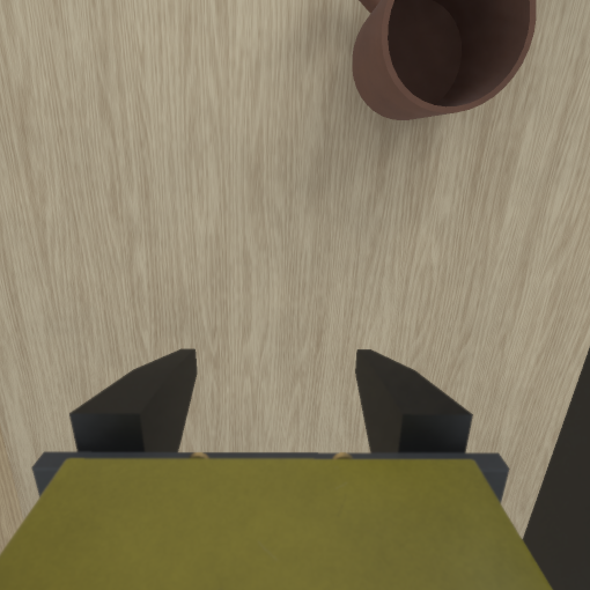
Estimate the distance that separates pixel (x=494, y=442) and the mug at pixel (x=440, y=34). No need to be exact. 35 cm
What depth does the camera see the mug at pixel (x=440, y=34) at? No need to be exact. 25 cm
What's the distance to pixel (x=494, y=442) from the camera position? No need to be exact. 38 cm
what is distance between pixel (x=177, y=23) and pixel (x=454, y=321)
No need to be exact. 30 cm
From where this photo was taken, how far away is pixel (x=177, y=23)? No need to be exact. 24 cm
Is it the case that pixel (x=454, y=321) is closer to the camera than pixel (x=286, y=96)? no
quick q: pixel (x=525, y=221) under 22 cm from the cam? no
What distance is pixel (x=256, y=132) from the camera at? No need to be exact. 27 cm
